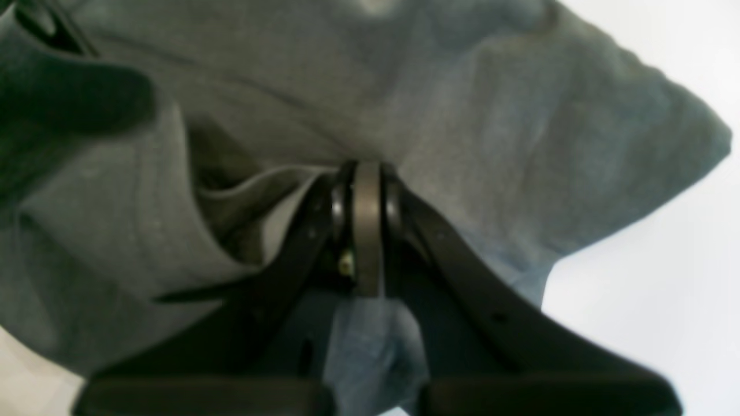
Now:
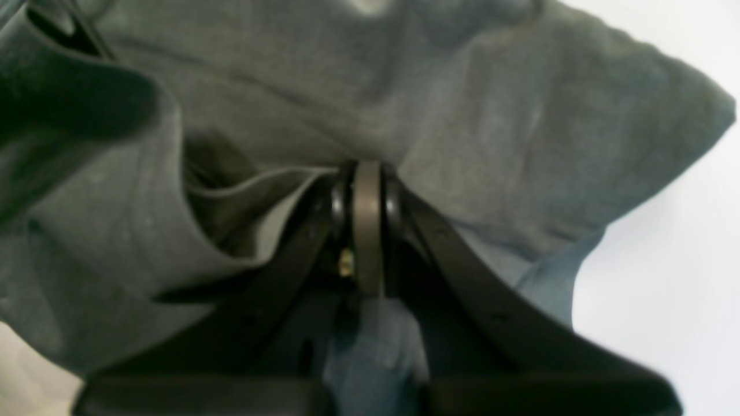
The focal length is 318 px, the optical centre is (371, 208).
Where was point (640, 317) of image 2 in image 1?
[567, 268]
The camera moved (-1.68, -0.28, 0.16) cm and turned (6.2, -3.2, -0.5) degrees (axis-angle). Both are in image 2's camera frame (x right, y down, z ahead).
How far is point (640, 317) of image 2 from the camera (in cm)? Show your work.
Same point in image 1: (567, 268)
Lens distortion: small
With the camera's turn undone = (567, 268) rotated by (-6.2, 3.2, 0.5) degrees = (598, 309)
Parallax in x = 598 - 640 = -42 px
Pixels from centre = 598 - 371 = 227 px
Depth = (focal length * move right - pixels from centre * move ahead) / parallax = (318 * (-1.68) - 227 * 0.16) / (-42) = (-534.24 - 36.32) / (-42) = -570.56 / (-42) = 13.6 cm
